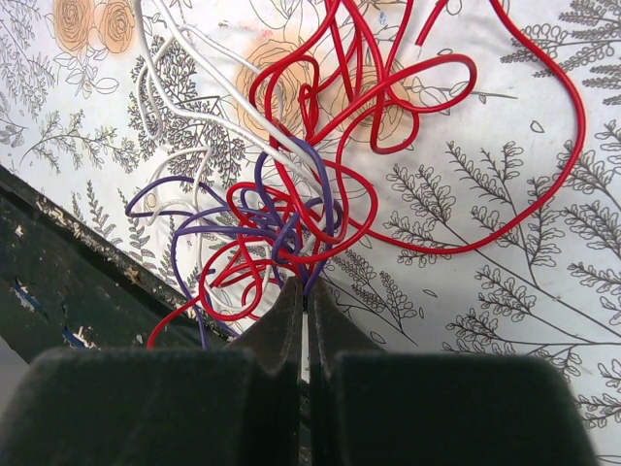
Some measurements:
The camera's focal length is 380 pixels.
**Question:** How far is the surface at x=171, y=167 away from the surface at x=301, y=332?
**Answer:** 0.129 m

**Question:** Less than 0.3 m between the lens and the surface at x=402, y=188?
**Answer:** Yes

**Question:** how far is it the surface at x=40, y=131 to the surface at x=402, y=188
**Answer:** 0.240 m

